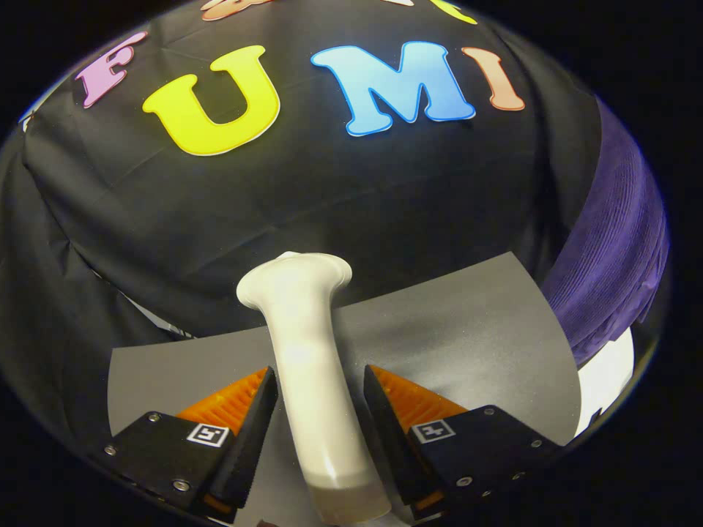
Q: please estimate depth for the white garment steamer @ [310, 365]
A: Approximately 126 millimeters.
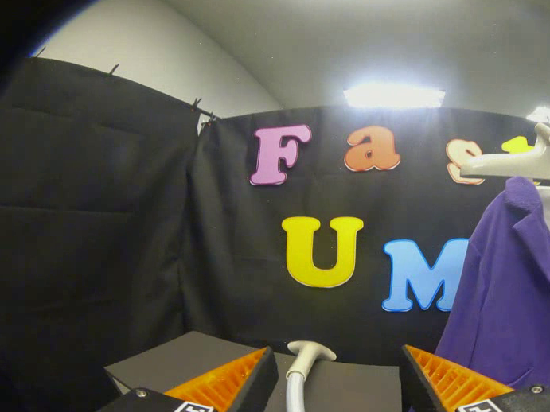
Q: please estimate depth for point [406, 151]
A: Approximately 920 millimeters.
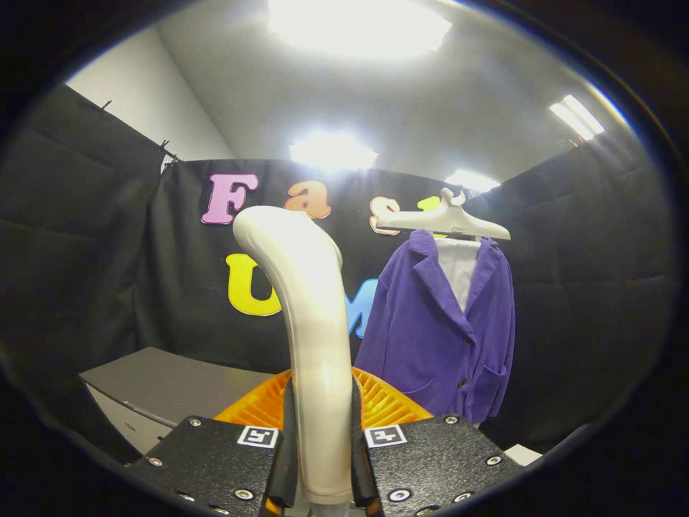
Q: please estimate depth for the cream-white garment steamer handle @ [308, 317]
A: Approximately 115 millimeters.
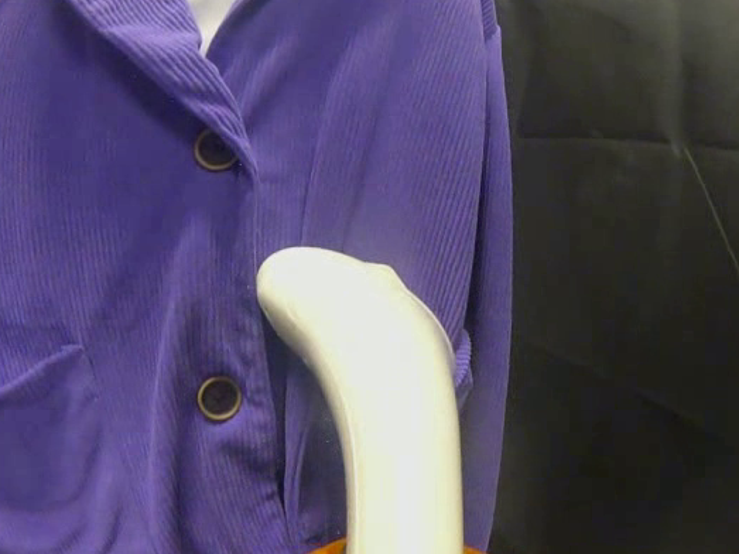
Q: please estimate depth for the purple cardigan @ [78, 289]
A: Approximately 184 millimeters.
